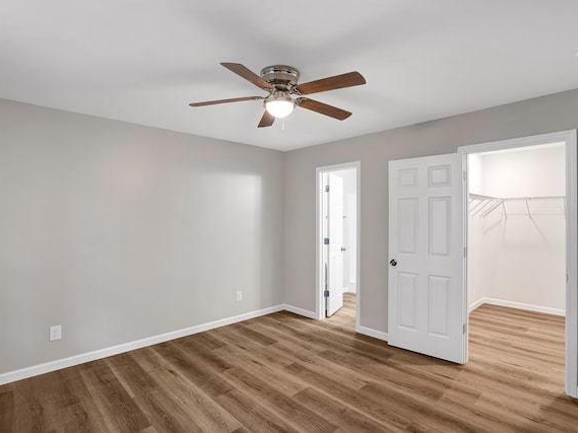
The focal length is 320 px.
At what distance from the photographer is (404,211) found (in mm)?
3584

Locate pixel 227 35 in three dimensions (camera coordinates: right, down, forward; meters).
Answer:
(-0.36, -1.04, 1.86)

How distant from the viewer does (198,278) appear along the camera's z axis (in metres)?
4.16

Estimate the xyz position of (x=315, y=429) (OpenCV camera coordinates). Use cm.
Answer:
(19, 149, 223)

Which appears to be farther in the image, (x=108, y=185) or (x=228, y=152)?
(x=228, y=152)

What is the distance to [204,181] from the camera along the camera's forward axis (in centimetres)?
421

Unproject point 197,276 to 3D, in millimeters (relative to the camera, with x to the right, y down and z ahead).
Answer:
(-1172, 770, 4155)

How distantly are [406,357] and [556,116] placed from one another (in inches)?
104

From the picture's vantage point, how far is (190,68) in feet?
7.44

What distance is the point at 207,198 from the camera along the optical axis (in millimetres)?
4238

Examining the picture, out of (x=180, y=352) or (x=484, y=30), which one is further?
(x=180, y=352)

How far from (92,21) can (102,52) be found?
0.35 m

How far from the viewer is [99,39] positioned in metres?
1.91

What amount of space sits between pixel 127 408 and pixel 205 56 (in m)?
2.66

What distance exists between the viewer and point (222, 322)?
436cm

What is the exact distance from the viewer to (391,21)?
67.0 inches

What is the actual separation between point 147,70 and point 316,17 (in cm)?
131

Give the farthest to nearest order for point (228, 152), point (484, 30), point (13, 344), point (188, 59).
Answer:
1. point (228, 152)
2. point (13, 344)
3. point (188, 59)
4. point (484, 30)

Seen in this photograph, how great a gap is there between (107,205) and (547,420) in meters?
4.26

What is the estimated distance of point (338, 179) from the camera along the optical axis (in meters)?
4.98

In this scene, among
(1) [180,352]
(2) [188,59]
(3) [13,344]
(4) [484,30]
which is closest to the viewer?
(4) [484,30]

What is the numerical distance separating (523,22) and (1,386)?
4.64 meters

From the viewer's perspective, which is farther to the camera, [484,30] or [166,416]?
[166,416]
